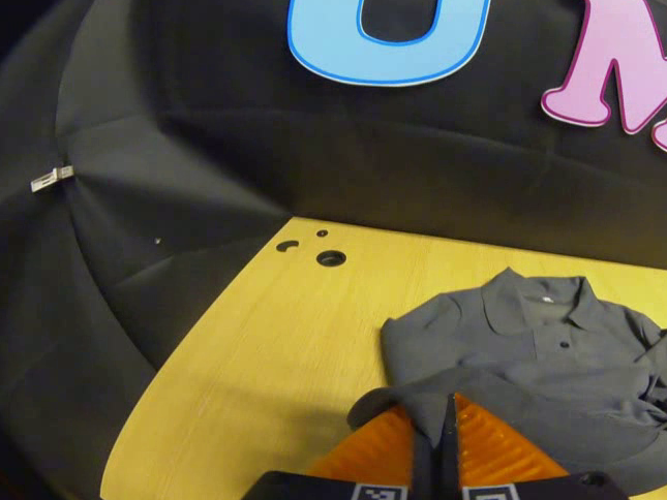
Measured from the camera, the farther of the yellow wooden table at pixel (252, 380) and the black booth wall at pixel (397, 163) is the black booth wall.
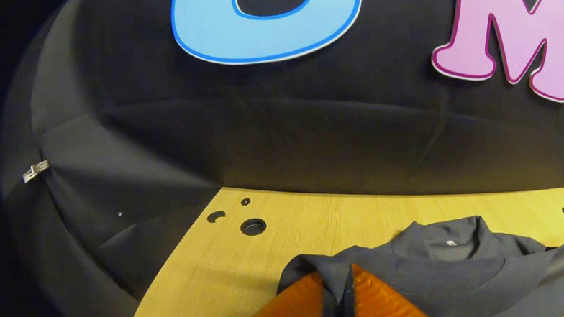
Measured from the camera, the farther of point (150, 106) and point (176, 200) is point (176, 200).
